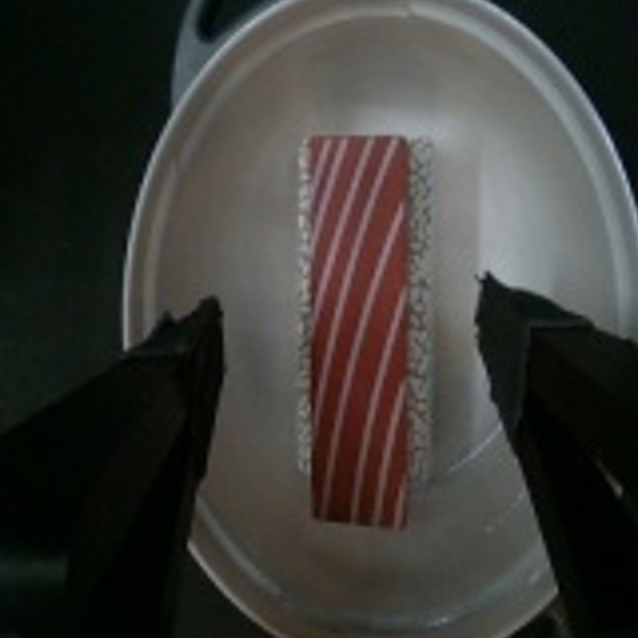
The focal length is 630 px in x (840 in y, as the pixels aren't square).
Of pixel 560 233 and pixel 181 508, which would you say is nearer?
pixel 181 508

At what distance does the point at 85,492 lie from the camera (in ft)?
0.258

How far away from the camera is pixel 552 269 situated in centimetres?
16.1

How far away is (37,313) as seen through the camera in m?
0.213

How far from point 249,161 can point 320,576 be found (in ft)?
0.277

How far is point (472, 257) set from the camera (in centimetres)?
18.2

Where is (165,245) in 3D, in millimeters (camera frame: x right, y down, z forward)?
(-38, -14, 154)

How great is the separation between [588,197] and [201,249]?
0.315 feet

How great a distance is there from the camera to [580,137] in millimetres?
131

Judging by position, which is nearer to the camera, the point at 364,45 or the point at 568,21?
the point at 364,45

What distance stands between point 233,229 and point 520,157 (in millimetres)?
79

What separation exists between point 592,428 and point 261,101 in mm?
98

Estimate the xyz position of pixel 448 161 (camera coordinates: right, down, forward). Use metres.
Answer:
(0.037, -0.034, 0.176)

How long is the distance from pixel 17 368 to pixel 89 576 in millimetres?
157

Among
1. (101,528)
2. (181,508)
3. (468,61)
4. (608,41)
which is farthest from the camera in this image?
(608,41)

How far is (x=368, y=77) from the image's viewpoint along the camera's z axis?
15.9cm

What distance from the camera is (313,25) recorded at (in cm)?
14.2

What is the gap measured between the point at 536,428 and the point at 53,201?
0.162 meters

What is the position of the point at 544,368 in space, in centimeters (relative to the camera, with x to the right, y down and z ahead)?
(4.0, 0.7, 11.3)

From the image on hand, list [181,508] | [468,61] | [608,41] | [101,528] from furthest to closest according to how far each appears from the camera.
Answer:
[608,41] > [468,61] > [181,508] > [101,528]

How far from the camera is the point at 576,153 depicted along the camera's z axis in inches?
5.30

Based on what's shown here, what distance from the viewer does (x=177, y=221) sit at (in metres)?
0.156

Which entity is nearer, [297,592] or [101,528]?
[101,528]
